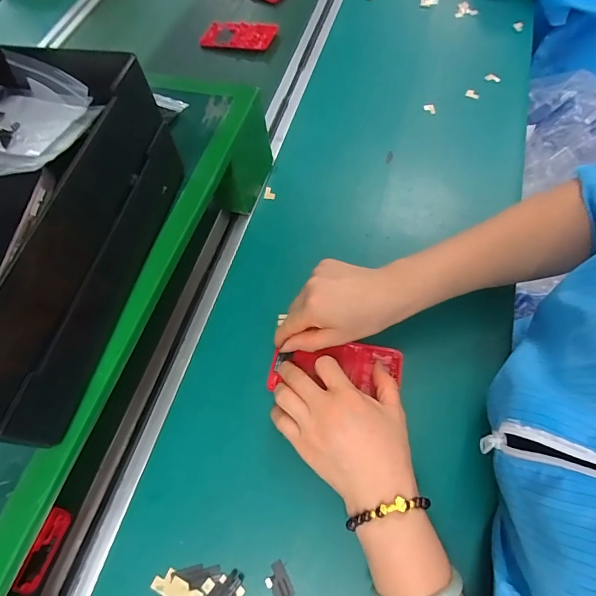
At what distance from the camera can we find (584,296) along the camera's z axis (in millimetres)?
264

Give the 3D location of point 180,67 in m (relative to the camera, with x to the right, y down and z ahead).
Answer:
(-0.253, -0.496, 0.857)

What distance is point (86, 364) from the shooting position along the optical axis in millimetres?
371

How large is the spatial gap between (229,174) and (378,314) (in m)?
0.21

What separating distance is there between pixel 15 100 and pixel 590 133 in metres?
0.84

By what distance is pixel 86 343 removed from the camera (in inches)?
14.71

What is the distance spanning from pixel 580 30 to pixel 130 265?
87.4cm

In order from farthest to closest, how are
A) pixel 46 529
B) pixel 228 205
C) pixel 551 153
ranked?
1. pixel 551 153
2. pixel 228 205
3. pixel 46 529

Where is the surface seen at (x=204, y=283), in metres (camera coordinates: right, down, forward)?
(-0.103, -0.016, 0.439)

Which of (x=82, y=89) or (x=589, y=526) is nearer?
(x=589, y=526)

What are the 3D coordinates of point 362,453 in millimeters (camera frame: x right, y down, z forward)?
(50, 119, 303)

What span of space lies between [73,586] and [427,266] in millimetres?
398

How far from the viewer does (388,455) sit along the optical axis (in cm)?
30.0

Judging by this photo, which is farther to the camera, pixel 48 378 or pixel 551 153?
pixel 551 153

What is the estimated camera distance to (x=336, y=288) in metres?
0.34

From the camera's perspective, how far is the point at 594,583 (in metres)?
0.19

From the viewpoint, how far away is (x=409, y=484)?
28.9 centimetres

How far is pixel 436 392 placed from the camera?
0.38 m

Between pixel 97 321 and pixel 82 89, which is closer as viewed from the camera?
pixel 82 89

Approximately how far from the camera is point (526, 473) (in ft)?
0.80

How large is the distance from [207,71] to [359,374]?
0.78 meters

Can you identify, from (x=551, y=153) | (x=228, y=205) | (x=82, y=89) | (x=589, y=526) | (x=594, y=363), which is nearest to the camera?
(x=589, y=526)

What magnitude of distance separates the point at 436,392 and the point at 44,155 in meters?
0.37
